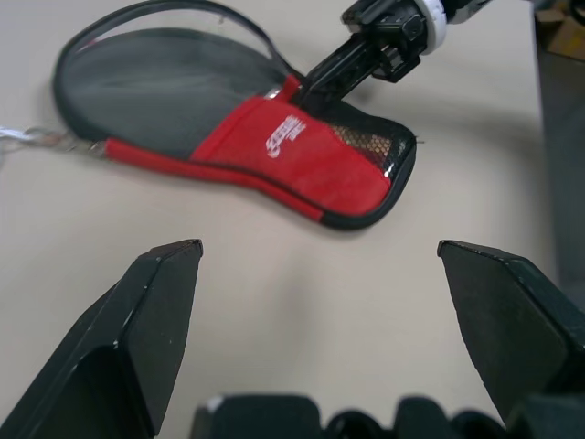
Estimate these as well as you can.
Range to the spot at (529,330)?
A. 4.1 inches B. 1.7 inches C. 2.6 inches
C.
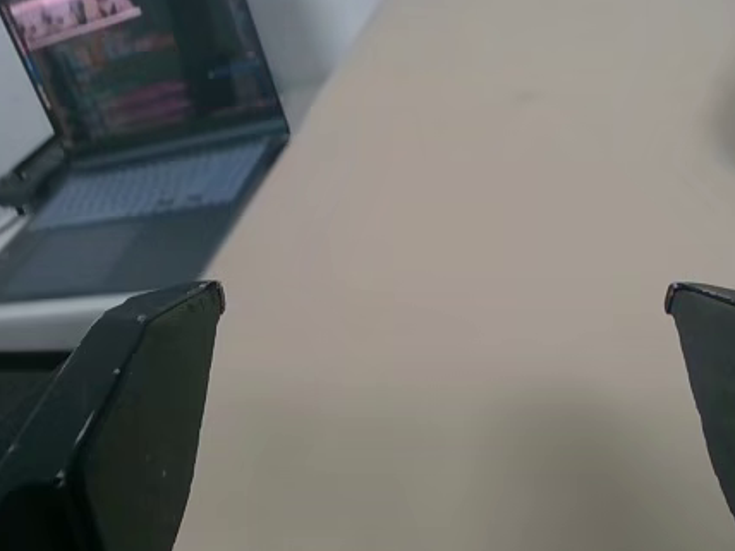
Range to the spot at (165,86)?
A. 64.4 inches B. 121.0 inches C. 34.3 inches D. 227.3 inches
C.
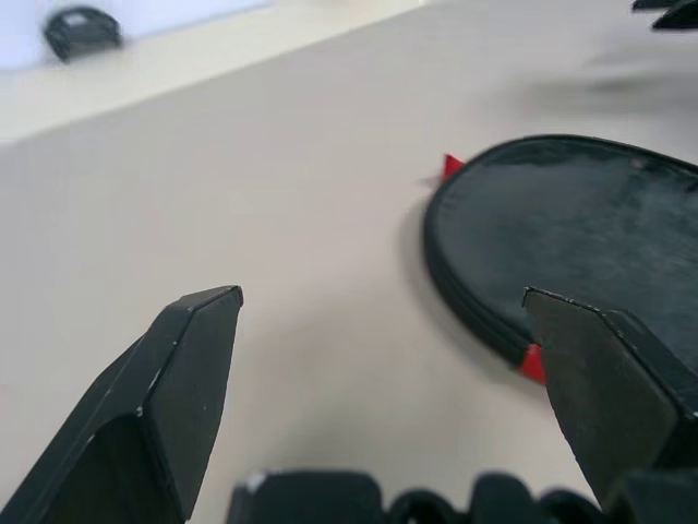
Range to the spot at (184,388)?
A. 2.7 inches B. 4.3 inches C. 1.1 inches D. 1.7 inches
A.
